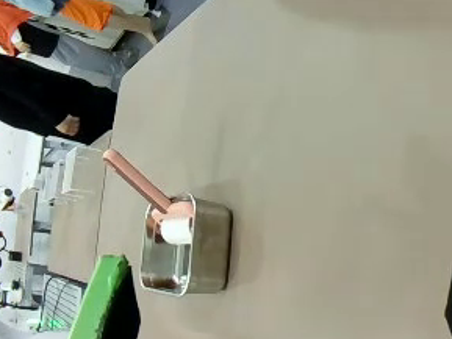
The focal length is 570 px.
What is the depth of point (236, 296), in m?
0.64
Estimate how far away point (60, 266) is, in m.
2.53
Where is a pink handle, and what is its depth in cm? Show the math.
Position in the image: (113, 158)
Endpoints: (105, 151), (167, 207)
Span in pixels = √((167 - 105)² + (207 - 151)²) = 84 px
Actual span ≈ 10.6 cm
Depth = focal length · actual span / span in pixels = 570 · 10.6 / 84 = 71.9 cm
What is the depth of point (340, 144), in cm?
54.1
